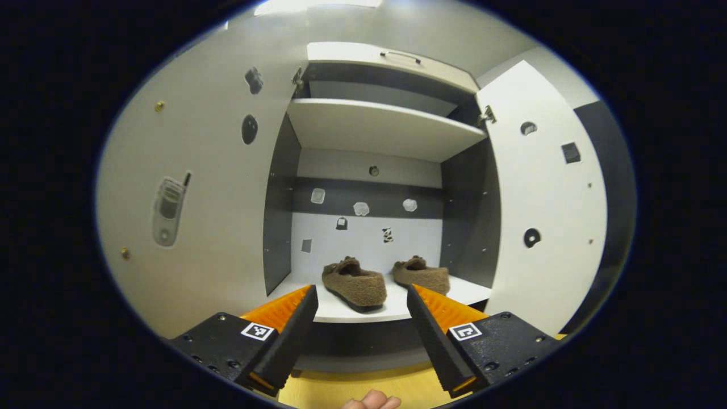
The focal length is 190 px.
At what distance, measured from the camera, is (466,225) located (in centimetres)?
45.1

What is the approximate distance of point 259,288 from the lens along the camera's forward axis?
21.1 centimetres

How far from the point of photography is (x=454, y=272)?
474mm

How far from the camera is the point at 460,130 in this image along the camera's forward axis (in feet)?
1.221

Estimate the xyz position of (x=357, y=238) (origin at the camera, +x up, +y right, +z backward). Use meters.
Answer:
(-0.097, -0.016, -0.519)

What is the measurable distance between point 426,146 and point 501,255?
390 mm

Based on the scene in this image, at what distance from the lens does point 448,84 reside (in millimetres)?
353

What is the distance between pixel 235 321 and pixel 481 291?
449 mm

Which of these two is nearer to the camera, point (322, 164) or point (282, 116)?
point (282, 116)

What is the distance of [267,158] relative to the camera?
9.26 inches

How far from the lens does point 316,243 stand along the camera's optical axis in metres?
0.503

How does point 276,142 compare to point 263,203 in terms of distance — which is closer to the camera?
point 263,203

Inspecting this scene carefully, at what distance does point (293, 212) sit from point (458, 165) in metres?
0.521

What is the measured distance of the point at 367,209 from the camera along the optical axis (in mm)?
527

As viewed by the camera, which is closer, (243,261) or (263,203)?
(243,261)

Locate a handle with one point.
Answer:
(400, 55)

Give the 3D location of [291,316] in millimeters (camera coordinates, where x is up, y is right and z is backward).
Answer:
(-78, -46, -91)

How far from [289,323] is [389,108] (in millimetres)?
416
